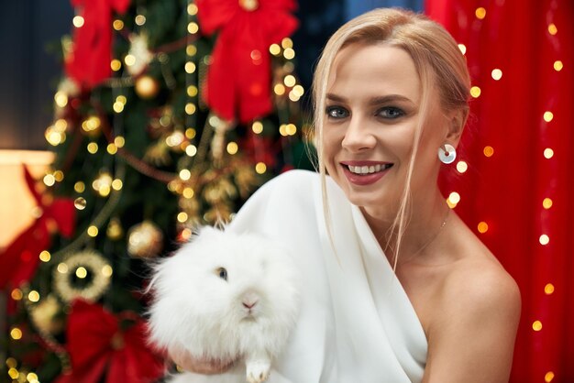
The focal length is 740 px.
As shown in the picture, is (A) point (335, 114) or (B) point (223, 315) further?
(A) point (335, 114)

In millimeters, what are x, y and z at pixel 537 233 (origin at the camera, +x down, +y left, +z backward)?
(103, -620, -1817)

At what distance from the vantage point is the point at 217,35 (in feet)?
8.42

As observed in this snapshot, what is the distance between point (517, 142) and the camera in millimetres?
1802

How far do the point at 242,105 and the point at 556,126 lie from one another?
3.63 feet

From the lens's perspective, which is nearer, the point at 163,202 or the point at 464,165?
the point at 464,165

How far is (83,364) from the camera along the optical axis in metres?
2.58

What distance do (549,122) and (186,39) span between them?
1329mm

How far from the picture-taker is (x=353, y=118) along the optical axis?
1.29 metres

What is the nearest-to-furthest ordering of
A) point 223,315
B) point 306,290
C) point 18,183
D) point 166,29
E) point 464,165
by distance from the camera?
point 223,315
point 306,290
point 464,165
point 166,29
point 18,183

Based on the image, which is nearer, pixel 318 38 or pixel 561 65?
pixel 561 65

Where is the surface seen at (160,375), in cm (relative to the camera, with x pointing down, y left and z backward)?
(62, 42, -248)

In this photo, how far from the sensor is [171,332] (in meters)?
1.17

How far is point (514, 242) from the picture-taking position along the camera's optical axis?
1821 millimetres

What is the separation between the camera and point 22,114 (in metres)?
3.96

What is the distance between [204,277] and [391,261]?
489mm

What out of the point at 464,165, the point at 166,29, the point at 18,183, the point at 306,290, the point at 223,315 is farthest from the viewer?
the point at 18,183

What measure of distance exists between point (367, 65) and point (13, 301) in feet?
7.20

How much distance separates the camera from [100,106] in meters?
2.65

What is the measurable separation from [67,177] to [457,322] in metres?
1.80

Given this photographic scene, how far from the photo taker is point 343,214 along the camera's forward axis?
4.86ft

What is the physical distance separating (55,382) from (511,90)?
1954 millimetres

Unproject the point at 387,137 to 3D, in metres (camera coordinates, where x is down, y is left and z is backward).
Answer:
(-0.09, -0.17, -1.28)
